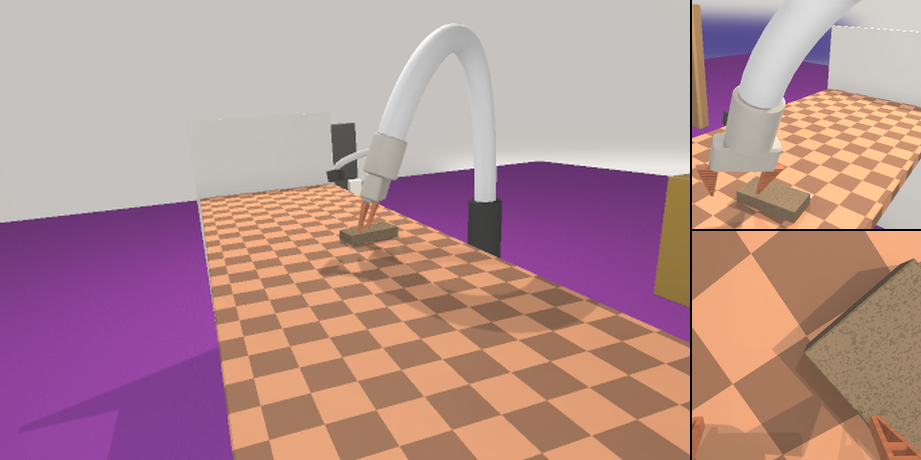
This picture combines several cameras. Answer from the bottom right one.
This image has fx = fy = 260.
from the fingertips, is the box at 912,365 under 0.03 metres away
No.
